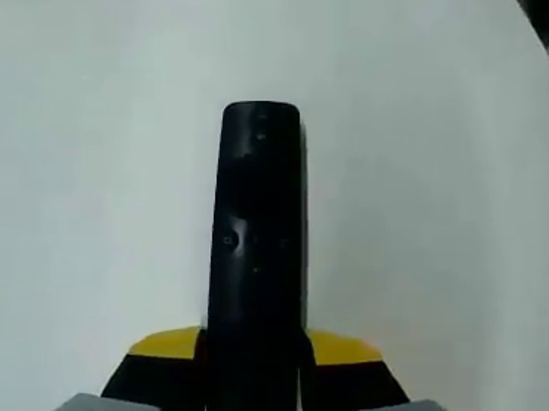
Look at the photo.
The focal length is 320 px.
The spot at (31, 146) — depth?
Answer: 15.2 cm
depth of the white desk seen at (63, 163)
Answer: 15.1 cm
the depth at the black remote control seen at (255, 252)?
Answer: 12.3 cm
I'm wondering how far the black remote control seen at (255, 252) is from the white desk seen at (63, 163).
Answer: 12.5 cm
depth of the spot at (18, 181)
Answer: 14.6 cm
Need the closer of the spot at (319, 205) and the spot at (162, 342) to the camera.
Answer: the spot at (162, 342)
